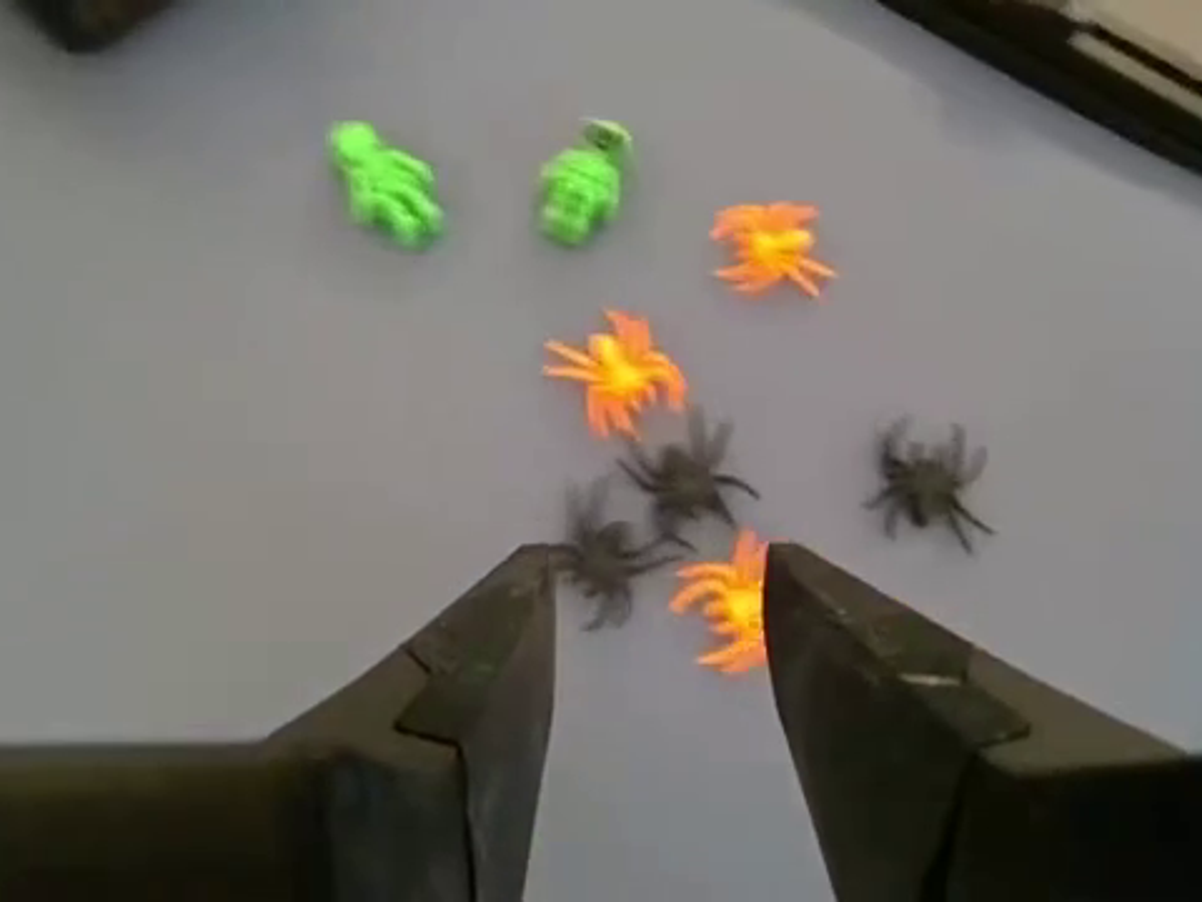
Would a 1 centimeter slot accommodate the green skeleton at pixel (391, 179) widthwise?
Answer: No.
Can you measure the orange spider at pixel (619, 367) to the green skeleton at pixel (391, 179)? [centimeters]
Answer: 7.4 centimeters.
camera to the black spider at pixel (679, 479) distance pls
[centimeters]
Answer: 19.3 centimeters.
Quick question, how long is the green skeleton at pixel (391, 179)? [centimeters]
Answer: 3.6 centimeters.
